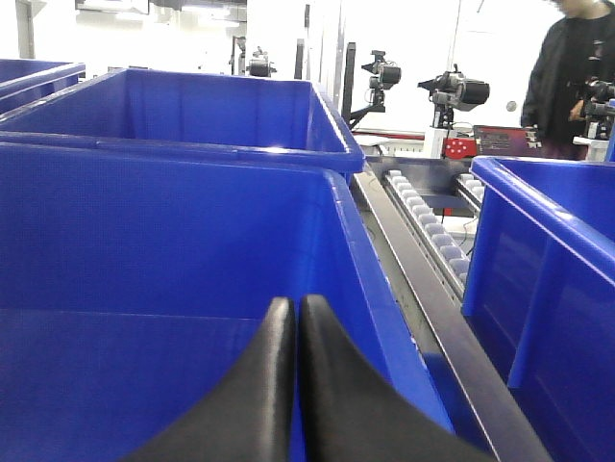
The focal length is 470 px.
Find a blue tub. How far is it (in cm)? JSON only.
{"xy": [539, 302], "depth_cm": 37.6}
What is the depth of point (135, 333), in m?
0.43
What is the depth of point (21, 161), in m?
0.40
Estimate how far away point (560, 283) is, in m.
0.35
